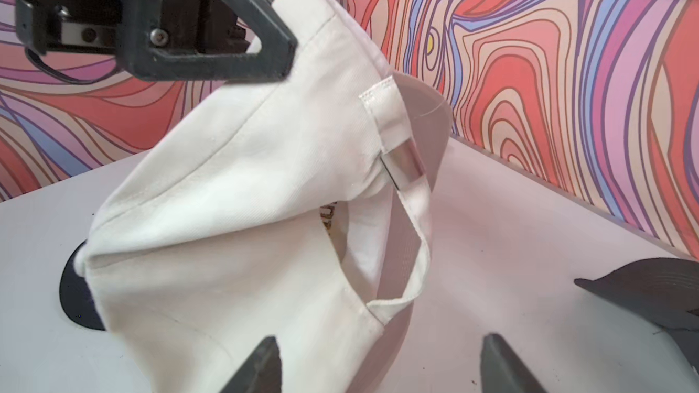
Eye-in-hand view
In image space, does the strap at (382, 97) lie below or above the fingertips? above
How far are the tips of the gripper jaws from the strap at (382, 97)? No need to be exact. 9 cm
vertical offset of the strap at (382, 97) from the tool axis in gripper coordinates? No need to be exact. up 4 cm
